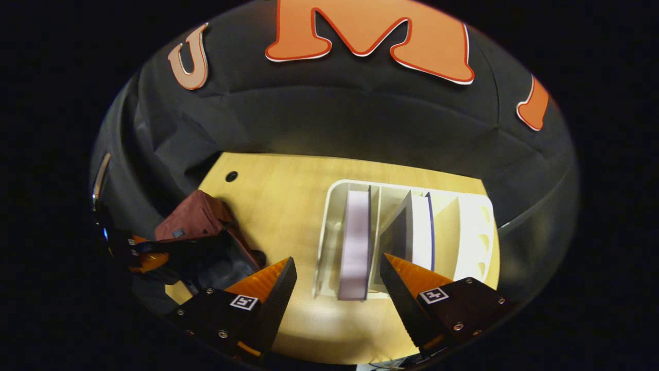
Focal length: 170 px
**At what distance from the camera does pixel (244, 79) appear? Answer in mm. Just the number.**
242

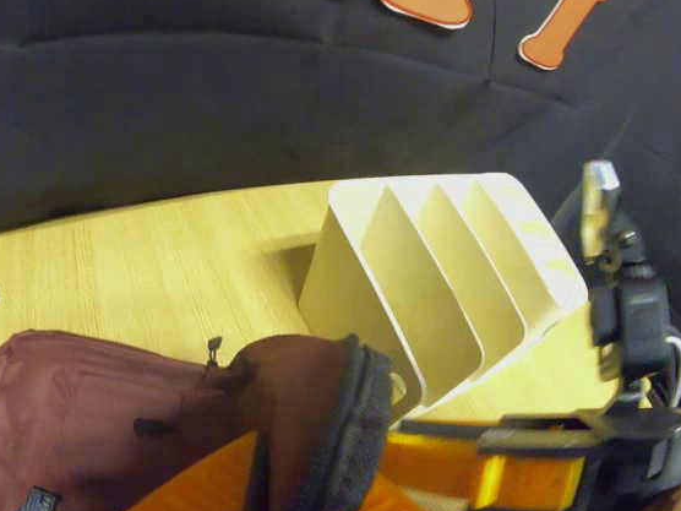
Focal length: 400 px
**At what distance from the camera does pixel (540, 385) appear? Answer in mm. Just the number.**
526

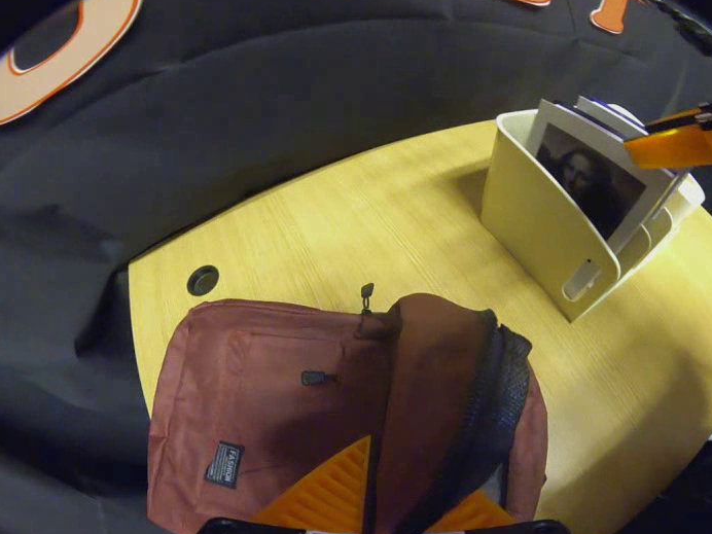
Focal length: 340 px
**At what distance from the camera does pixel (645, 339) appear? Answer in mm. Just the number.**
331

